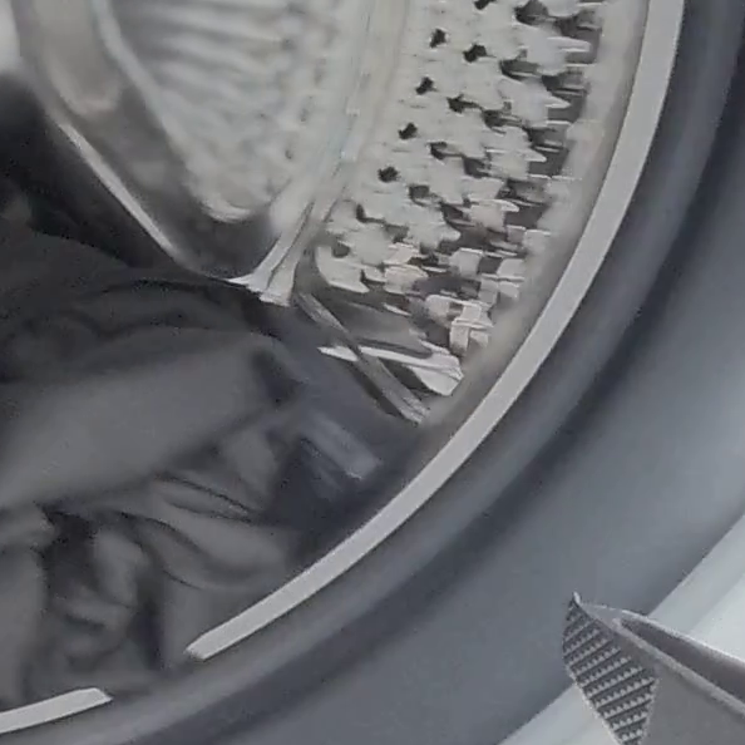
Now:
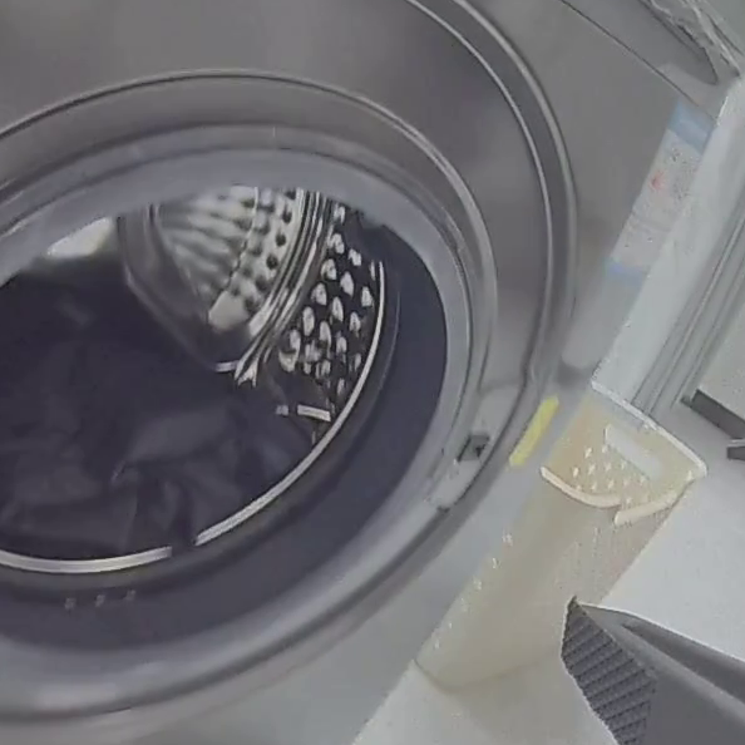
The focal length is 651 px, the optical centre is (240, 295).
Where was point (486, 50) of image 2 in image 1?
out of view
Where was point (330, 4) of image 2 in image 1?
out of view
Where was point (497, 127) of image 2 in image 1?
out of view
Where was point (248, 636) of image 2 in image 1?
out of view
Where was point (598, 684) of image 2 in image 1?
on the gripper
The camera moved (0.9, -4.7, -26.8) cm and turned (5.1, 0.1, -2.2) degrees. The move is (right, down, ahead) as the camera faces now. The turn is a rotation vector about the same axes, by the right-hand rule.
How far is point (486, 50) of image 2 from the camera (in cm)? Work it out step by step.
Same point in image 1: out of view, so can't triangulate
Depth: about 24.0 cm
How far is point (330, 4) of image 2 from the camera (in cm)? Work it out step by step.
Same point in image 1: out of view, so can't triangulate
Depth: about 20.6 cm
